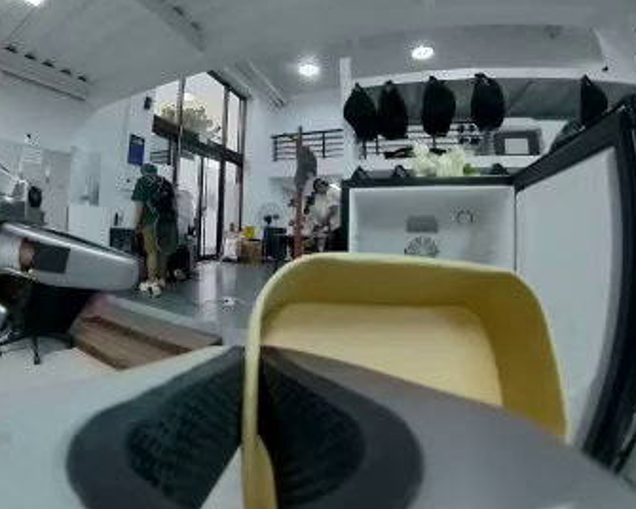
<question>Quick one: depth of the container at column 405, row 350?</question>
<answer>16.4 centimetres.</answer>
<question>Tell me the distance from the viewpoint to the spot at pixel column 12, row 354.</question>
<answer>243.8 centimetres.</answer>
<question>More than 20 centimetres between the camera and the spot at pixel column 441, row 337?</question>
<answer>Nope.</answer>
<question>What's the distance to the spot at pixel column 116, row 14 from the camera position?</question>
<answer>248.6 centimetres.</answer>
